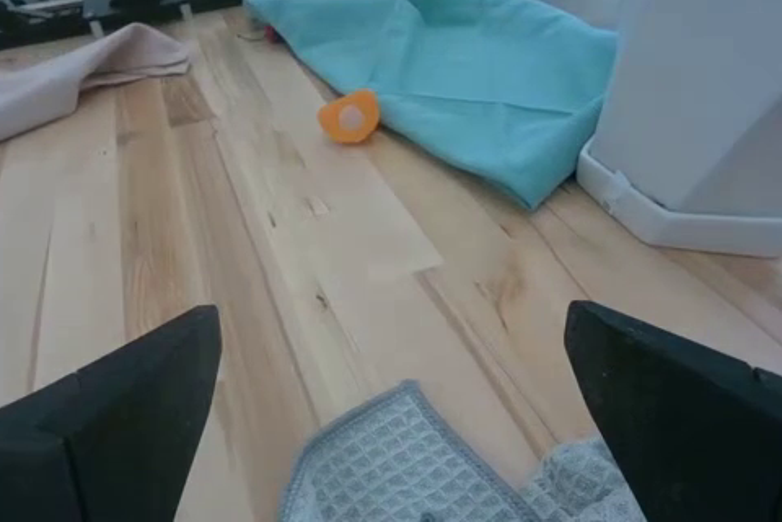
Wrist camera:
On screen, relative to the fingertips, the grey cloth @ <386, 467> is lower.
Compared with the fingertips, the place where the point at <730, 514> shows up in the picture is lower.
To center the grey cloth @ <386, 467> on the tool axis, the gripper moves 6 millimeters right and 97 millimeters down.
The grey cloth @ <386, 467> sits 114 millimeters from the gripper's fingertips.
